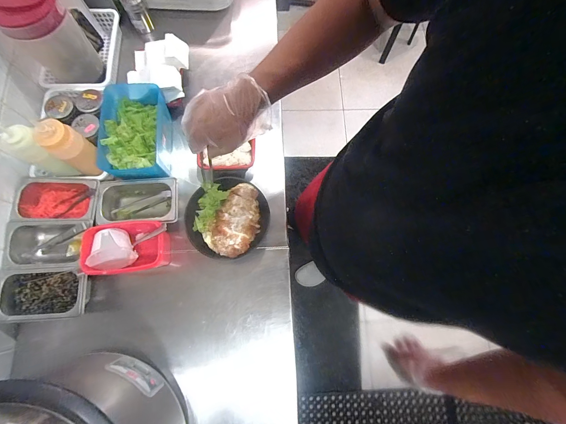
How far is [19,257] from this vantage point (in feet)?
1.98

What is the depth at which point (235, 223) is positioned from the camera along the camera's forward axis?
1.988 feet

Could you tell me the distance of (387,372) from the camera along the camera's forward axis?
4.595 feet

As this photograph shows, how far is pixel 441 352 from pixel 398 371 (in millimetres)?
96

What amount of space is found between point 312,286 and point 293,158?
2.483 ft

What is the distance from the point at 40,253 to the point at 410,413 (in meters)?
1.64

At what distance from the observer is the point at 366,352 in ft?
4.67

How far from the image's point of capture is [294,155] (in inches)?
66.60

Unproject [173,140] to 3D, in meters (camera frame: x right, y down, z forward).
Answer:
(-0.290, -0.190, 0.727)

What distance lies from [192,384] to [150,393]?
0.12 metres

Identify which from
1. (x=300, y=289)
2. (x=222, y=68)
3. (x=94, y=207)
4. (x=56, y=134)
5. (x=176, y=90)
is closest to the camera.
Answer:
(x=56, y=134)

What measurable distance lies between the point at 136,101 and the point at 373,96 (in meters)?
1.46

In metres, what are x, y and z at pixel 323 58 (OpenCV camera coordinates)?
(0.062, -0.237, 0.423)

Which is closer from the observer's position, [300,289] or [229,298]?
[229,298]

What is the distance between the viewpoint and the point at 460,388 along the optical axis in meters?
0.49

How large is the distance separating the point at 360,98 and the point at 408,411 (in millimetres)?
1731

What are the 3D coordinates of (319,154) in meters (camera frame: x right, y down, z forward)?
(0.230, -0.365, 1.747)

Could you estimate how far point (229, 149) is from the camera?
0.45m

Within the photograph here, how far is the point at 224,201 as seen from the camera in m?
0.62

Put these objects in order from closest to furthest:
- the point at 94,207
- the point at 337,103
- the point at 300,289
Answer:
the point at 94,207
the point at 300,289
the point at 337,103

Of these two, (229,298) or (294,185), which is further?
(294,185)

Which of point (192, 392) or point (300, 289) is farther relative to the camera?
point (300, 289)

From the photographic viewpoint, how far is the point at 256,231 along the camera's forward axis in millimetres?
626
